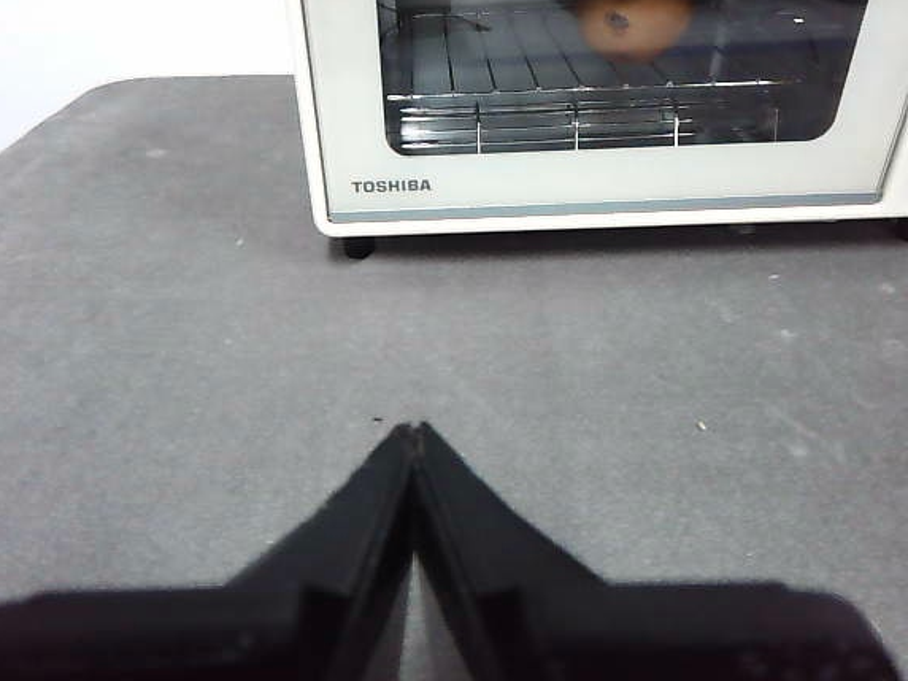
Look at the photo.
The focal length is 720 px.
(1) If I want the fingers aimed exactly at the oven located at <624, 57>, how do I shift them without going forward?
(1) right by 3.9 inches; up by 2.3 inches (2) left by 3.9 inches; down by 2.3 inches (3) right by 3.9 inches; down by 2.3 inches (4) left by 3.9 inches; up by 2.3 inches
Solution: 1
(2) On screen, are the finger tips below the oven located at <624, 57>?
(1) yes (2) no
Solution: 1
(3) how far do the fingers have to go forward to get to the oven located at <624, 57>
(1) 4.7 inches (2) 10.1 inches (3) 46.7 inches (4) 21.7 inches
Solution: 2
